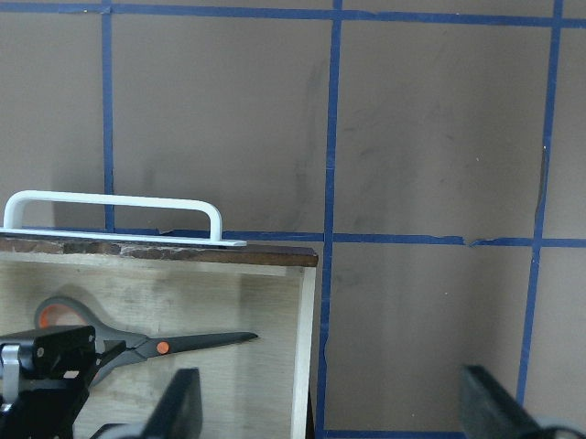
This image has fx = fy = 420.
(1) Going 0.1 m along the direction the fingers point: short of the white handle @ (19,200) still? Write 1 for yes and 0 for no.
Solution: 1
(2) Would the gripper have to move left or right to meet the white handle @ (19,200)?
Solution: Confirmed: left.
